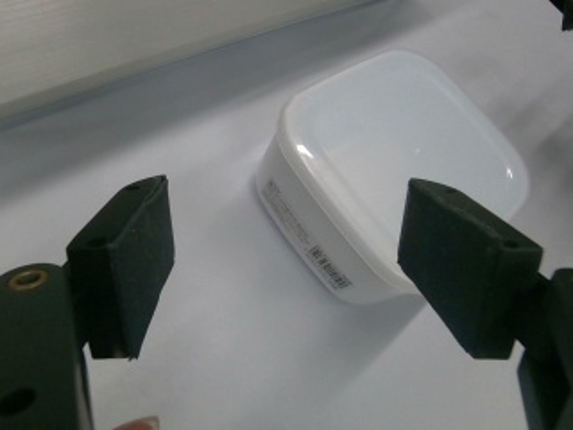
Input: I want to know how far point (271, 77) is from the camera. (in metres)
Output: Around 0.270 m
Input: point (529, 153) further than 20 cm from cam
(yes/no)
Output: Yes
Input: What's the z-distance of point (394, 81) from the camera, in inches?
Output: Around 8.4 in
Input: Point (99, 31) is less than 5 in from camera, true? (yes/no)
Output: No
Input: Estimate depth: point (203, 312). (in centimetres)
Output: Around 19.1 cm
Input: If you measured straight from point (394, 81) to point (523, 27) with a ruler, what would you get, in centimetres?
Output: Around 32.1 cm
